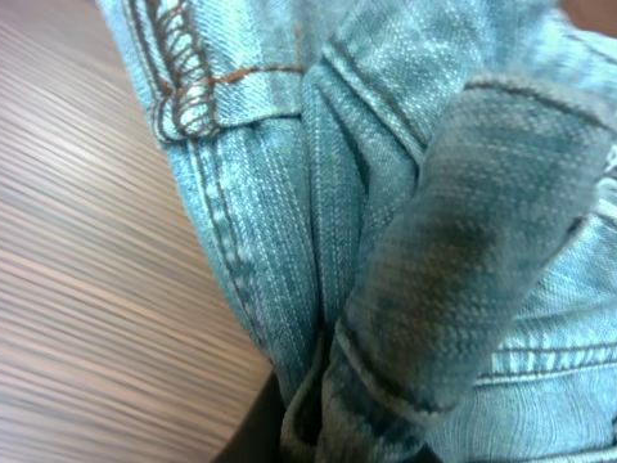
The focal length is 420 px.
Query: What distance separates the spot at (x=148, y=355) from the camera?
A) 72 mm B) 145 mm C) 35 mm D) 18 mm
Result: B
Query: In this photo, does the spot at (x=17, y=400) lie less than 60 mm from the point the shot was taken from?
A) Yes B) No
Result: B
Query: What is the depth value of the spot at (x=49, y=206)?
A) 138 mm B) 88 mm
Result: A
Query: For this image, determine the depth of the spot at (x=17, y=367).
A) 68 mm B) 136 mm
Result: B
